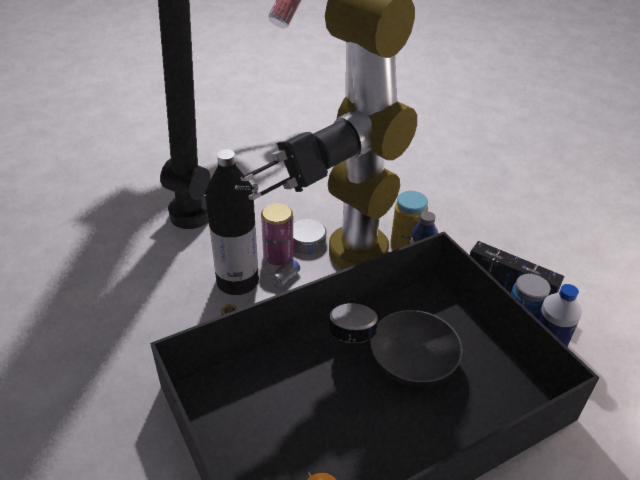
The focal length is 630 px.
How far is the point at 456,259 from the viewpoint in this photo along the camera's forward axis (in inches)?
48.66

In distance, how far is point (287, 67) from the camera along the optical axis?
2033 mm

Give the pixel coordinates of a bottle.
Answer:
(232, 228)

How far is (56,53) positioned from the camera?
2075 millimetres

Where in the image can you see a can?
(309, 236)

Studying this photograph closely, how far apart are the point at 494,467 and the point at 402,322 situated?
30.2cm

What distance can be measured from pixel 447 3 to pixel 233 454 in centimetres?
203.6

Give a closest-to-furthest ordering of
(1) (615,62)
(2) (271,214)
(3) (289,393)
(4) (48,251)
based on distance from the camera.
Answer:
1. (3) (289,393)
2. (2) (271,214)
3. (4) (48,251)
4. (1) (615,62)

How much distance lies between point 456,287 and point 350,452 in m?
0.418

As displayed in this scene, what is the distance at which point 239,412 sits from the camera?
1.069 metres

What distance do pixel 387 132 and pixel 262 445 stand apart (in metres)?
0.555

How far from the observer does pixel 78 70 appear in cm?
198.9

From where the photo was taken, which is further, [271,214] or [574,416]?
[271,214]

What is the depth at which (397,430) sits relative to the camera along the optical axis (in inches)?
41.29

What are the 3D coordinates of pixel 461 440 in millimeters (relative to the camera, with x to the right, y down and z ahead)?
(233, 330, 1037)

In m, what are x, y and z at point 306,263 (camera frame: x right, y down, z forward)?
(-0.029, 0.050, 1.350)

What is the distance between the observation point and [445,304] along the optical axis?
1.264 metres

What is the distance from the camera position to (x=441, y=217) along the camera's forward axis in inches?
58.08

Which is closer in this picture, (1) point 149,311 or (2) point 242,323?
(2) point 242,323
